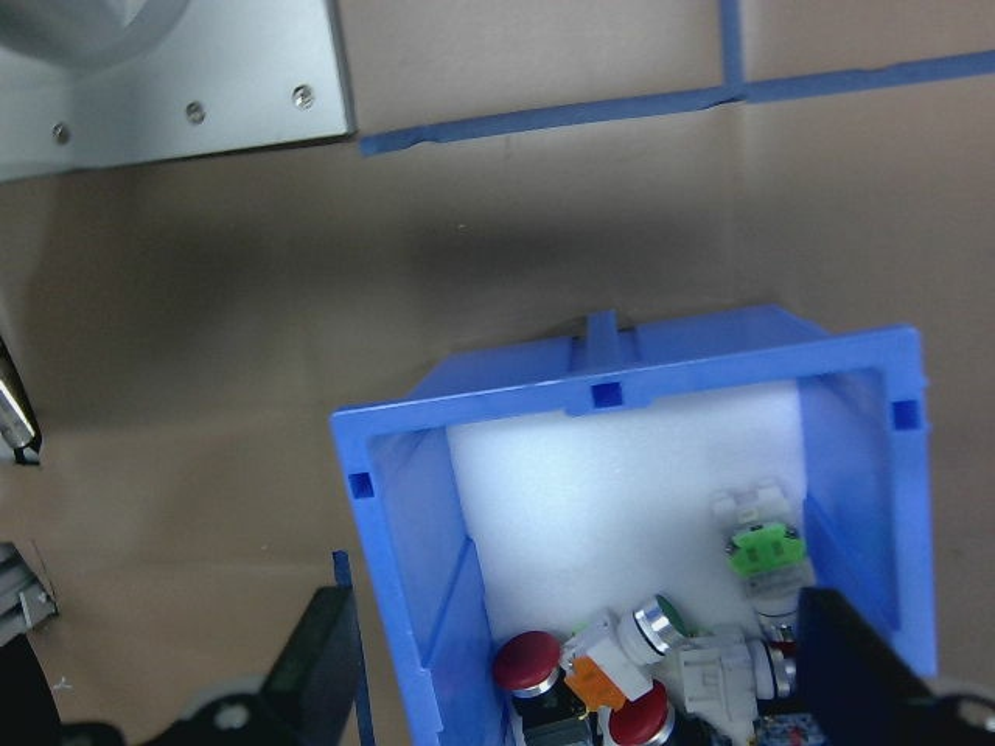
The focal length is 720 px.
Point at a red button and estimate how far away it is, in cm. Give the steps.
Pixel: (526, 661)
Endpoints: (493, 677), (559, 644)
Apparent span = sqrt((559 - 493)^2 + (677 - 644)^2) = 74 px
True span ≈ 3.8 cm
Depth = focal length * true span / apparent span = 720 * 3.8 / 74 = 37.0 cm
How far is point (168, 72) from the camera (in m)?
0.375
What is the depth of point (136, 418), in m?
0.436
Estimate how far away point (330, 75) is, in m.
0.363
